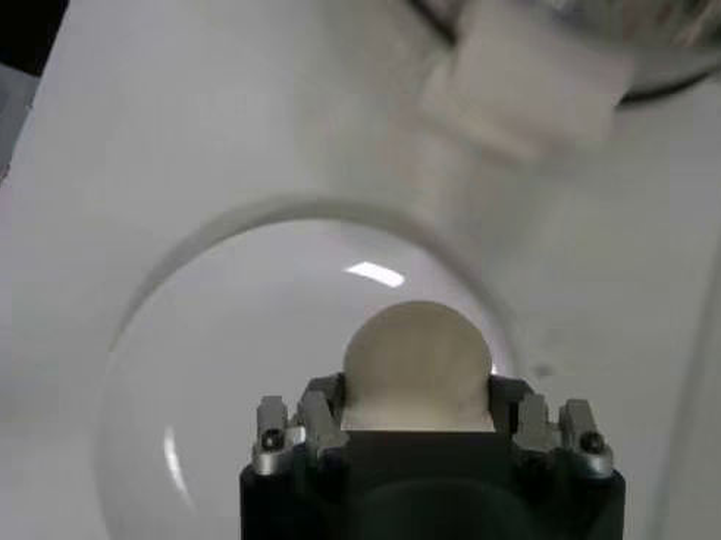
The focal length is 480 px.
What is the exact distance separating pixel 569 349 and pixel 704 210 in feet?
0.642

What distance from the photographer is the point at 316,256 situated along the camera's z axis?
37.7 cm

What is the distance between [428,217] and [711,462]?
1.083 feet

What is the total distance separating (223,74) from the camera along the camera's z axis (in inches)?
15.15

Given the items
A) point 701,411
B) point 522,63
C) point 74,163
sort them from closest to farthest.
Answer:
1. point 522,63
2. point 74,163
3. point 701,411

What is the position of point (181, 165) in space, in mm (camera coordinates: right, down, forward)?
(-137, -81, 380)

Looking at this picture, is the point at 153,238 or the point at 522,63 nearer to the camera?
the point at 522,63

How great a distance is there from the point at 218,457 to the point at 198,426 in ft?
0.093

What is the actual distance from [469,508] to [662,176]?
0.433m

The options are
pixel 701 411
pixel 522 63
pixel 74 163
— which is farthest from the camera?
pixel 701 411

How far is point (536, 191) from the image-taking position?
16.51 inches

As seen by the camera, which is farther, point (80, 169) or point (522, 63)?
point (80, 169)

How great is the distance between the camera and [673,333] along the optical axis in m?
0.439

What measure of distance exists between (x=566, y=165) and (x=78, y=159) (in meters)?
0.399

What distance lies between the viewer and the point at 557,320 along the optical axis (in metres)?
0.423

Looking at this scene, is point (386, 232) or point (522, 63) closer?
point (522, 63)

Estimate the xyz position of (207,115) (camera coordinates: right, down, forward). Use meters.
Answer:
(-0.118, -0.121, 0.383)

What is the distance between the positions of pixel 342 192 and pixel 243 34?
0.147 m

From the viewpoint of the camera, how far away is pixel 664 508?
0.429m

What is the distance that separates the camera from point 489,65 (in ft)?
0.680

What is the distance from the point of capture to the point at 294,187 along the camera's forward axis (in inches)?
15.41

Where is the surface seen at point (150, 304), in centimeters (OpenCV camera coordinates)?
(-15.1, 2.5, 35.8)

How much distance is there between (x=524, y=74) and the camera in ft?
0.679
